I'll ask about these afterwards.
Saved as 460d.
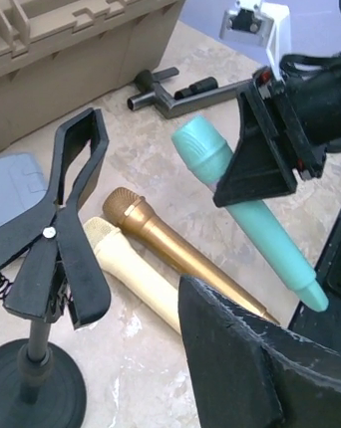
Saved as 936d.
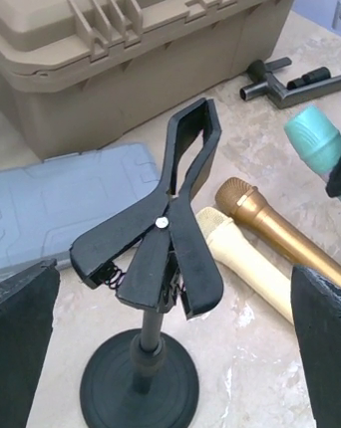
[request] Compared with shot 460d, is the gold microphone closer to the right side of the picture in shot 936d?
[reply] yes
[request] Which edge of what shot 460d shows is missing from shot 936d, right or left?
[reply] right
